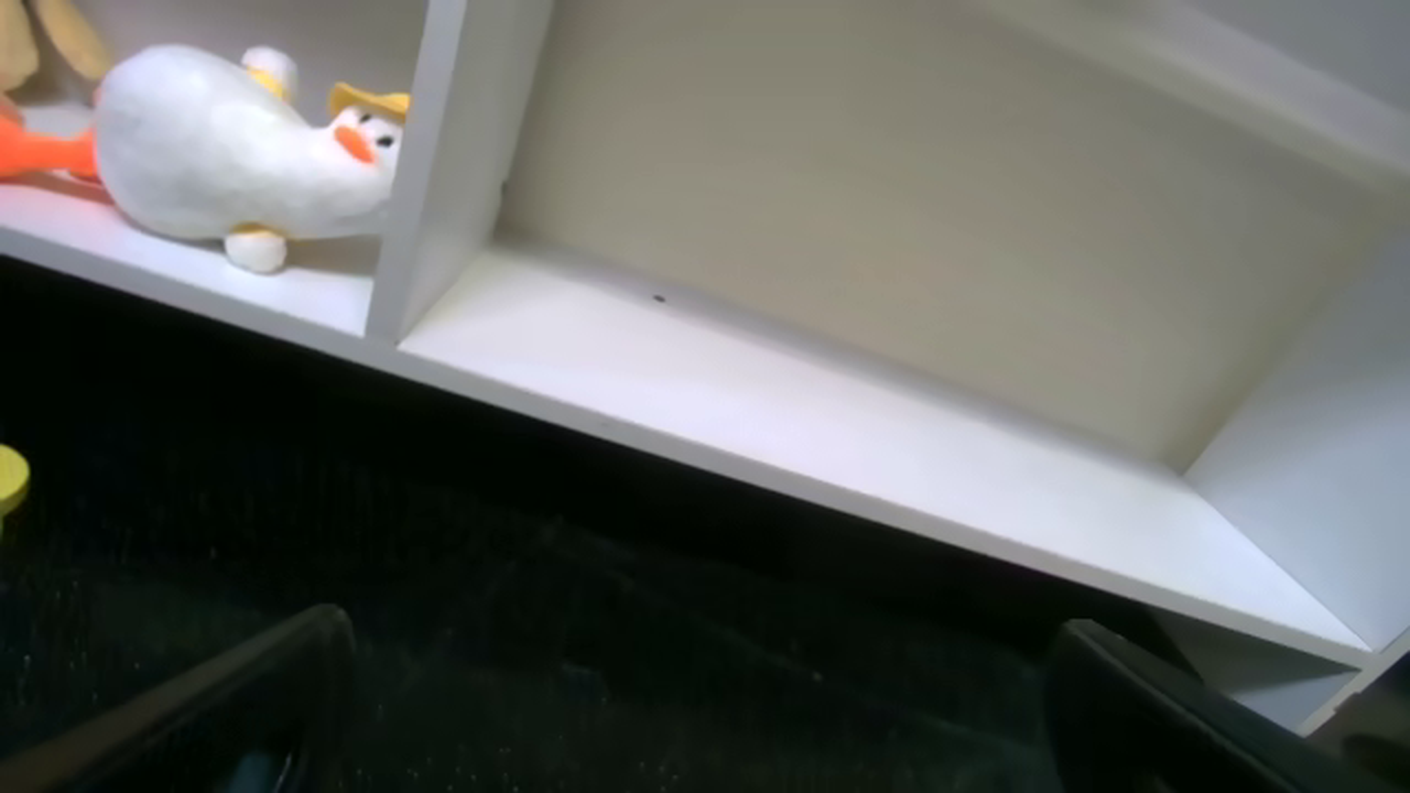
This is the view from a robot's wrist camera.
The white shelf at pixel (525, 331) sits 35.4 cm from the camera.
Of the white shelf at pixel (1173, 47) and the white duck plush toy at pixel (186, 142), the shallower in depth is the white duck plush toy.
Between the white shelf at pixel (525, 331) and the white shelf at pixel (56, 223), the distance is 19.1 cm.
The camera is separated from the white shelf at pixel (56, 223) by 29.1 cm.
